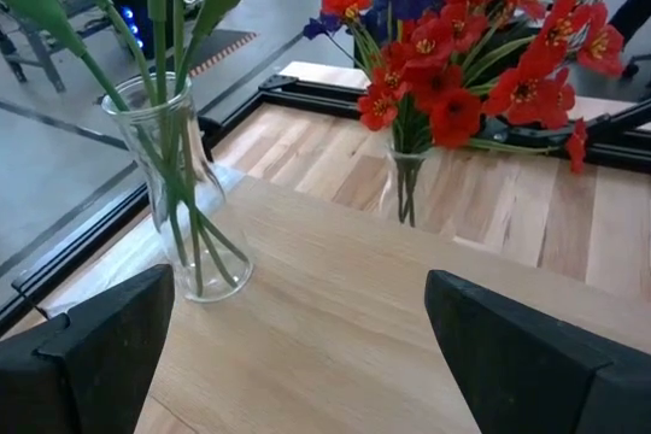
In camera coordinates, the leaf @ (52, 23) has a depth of 169 mm.
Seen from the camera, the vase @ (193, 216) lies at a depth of 238 mm.
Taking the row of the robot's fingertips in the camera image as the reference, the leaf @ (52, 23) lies above it.
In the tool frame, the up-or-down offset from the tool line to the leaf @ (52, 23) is 78 mm up.
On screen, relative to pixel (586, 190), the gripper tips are lower.
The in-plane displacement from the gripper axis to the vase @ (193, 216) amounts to 57 mm left and 24 mm down.
